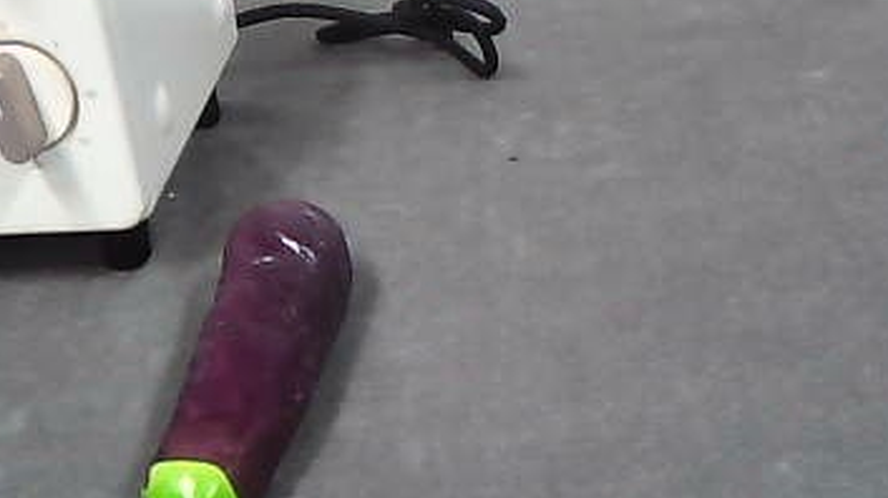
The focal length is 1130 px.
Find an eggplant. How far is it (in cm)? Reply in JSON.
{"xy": [275, 318], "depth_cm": 34.2}
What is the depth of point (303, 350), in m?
0.346
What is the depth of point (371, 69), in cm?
62.9
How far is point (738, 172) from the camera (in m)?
0.499
